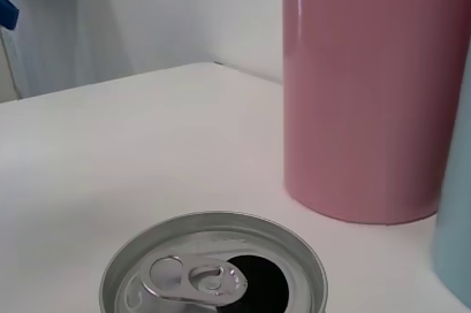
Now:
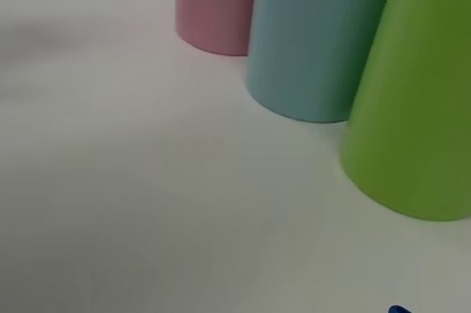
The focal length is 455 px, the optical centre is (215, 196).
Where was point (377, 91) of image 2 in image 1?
out of view
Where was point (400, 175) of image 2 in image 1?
out of view
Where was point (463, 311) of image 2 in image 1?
out of view
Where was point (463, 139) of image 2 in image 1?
out of view
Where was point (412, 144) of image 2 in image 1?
out of view
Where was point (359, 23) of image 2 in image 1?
out of view
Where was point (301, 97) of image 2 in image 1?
out of view
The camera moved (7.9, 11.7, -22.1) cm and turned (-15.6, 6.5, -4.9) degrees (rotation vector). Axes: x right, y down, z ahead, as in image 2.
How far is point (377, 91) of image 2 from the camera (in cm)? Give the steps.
Match in image 1: out of view, so can't triangulate
Estimated depth ≈ 37.8 cm
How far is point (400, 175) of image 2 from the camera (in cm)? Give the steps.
Match in image 1: out of view, so can't triangulate
Estimated depth ≈ 38.9 cm
